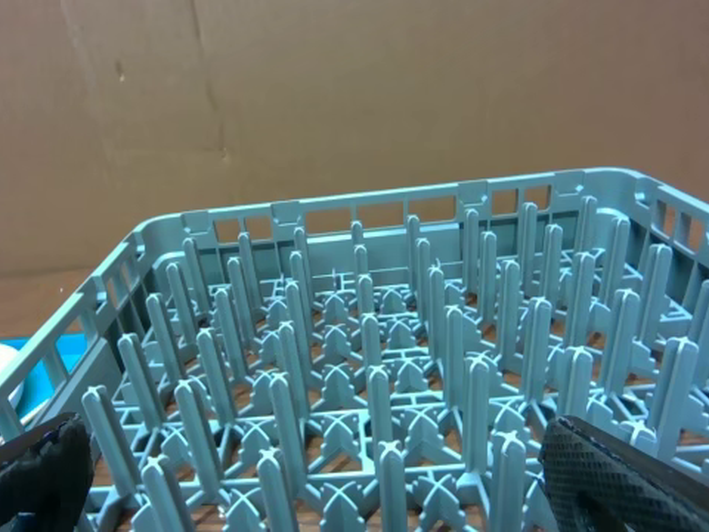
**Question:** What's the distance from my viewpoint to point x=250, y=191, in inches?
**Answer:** Roughly 23.7 in.

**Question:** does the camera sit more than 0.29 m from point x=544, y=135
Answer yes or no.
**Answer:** yes

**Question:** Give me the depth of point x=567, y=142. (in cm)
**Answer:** It's about 59.6 cm away.

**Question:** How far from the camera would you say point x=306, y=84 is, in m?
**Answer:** I'd say 0.551 m.

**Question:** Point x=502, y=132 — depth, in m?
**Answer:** Looks like 0.587 m.

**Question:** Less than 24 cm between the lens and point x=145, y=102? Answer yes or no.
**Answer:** no

